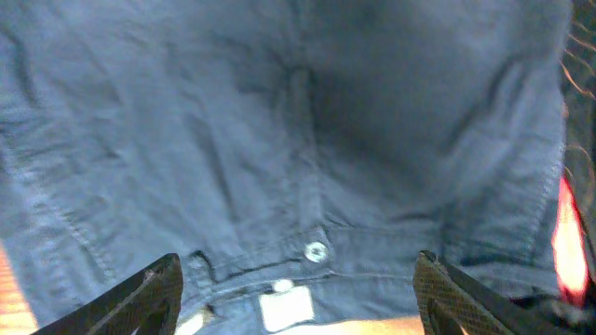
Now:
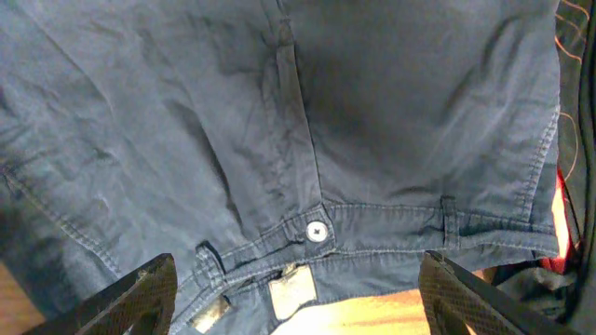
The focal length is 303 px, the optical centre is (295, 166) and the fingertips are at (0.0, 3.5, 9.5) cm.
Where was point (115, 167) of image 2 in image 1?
[122, 168]
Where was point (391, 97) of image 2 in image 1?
[400, 123]
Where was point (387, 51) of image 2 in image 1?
[398, 81]
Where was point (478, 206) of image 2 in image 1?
[479, 237]
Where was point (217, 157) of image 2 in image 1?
[224, 171]
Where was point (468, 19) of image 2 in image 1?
[476, 55]
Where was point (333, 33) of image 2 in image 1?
[348, 62]
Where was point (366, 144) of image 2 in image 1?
[371, 169]
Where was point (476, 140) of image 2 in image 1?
[480, 172]
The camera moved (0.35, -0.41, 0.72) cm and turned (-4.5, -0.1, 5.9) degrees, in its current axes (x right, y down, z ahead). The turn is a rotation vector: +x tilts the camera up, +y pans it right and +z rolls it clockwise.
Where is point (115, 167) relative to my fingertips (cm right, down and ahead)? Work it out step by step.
Match in image 1: (122, 168)
Lens distortion: small
Corrected for the turn = (122, 168) rotated by (4.5, 0.1, -5.9) degrees = (123, 162)
Parallax in x = 123 - 115 = 8 px, too small to triangulate
Estimated depth: about 24.6 cm
Right of the camera: about -14.8 cm
Down from the camera: about 0.1 cm
Offset = (right, down, depth) - fingertips = (-14.8, 0.1, 24.6) - (0.0, 3.5, 9.5) = (-14.8, -3.4, 15.1) cm
Between the fingers? no
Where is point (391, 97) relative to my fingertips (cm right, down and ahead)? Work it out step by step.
Match in image 1: (400, 123)
Lens distortion: small
Corrected for the turn = (400, 123) rotated by (4.5, 0.1, -5.9) degrees = (396, 88)
Parallax in y = 88 - 97 = -9 px, too small to triangulate
Estimated depth: about 24.9 cm
Right of the camera = (x - centre x) * depth / focal length = (391 - 295) * 24.9 / 303 = 7.9 cm
Down from the camera = (y - centre y) * depth / focal length = (97 - 166) * 24.9 / 303 = -5.7 cm
Offset = (right, down, depth) - fingertips = (7.9, -5.7, 24.9) - (0.0, 3.5, 9.5) = (7.9, -9.2, 15.4) cm
Between the fingers? no
